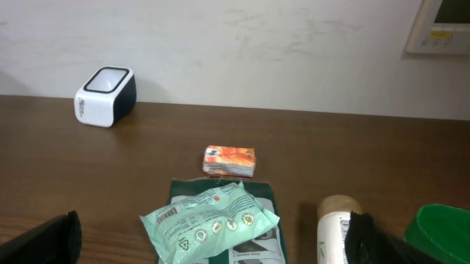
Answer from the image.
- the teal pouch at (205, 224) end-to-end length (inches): 5
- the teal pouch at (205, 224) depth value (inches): 10
